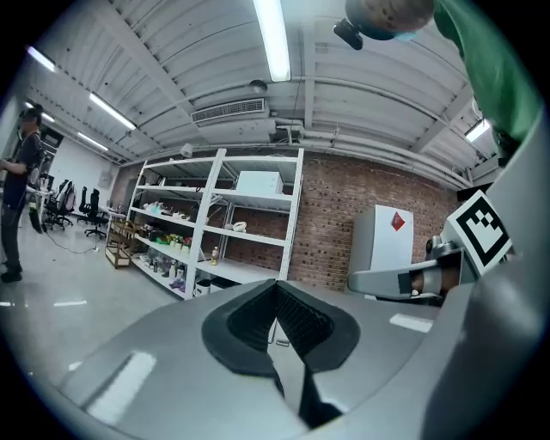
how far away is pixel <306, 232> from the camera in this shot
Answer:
Pixel <306, 232> sits about 68.1 inches away.
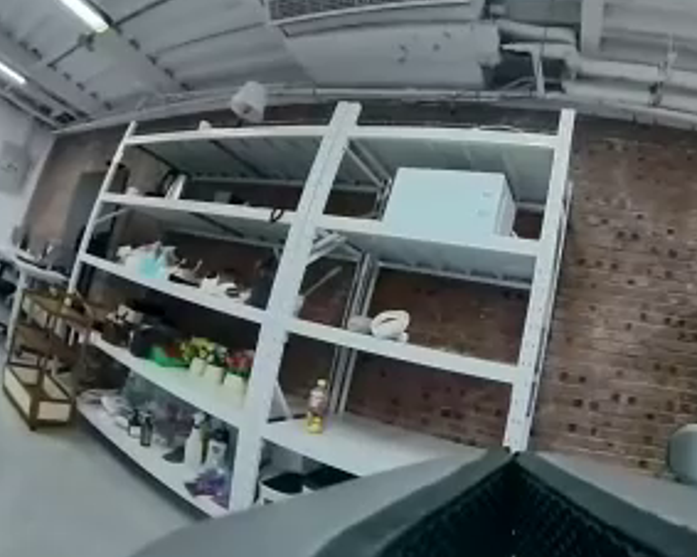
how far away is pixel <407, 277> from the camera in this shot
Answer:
Pixel <407, 277> sits about 78.1 inches away.
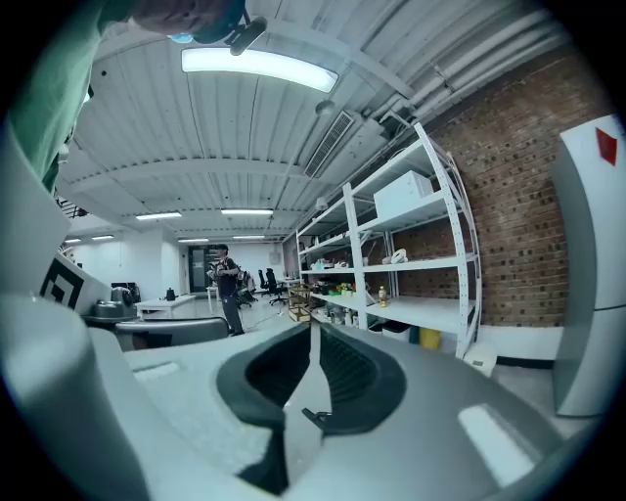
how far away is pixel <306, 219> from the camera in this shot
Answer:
Pixel <306, 219> sits about 166.9 inches away.
